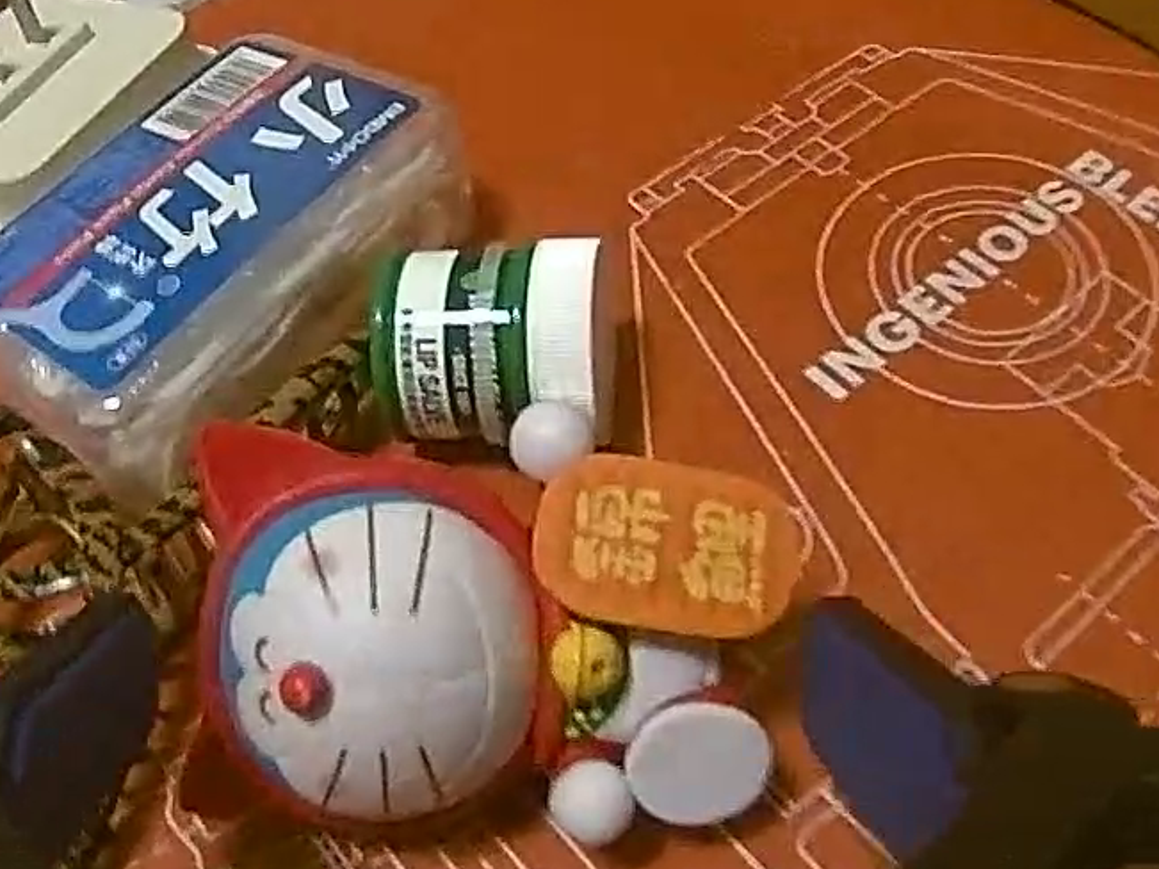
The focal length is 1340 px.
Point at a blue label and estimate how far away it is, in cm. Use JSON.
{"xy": [214, 250], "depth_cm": 20.5}
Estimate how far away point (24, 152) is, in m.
0.240
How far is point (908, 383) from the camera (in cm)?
20.3
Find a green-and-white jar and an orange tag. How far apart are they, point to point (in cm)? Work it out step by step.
Green-and-white jar: at (499, 339), depth ≈ 18.8 cm
Orange tag: at (668, 561), depth ≈ 14.8 cm
Difference in the image plane ≈ 3.0 cm
Depth difference = 18.8 - 14.8 = 4.0 cm
Straight-line distance = √(difference in the image plane² + depth difference²) = √(3.0² + 4.0²) = 5.0 cm
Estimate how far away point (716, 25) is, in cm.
27.6
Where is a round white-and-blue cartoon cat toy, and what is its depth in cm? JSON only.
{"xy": [374, 641], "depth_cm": 14.1}
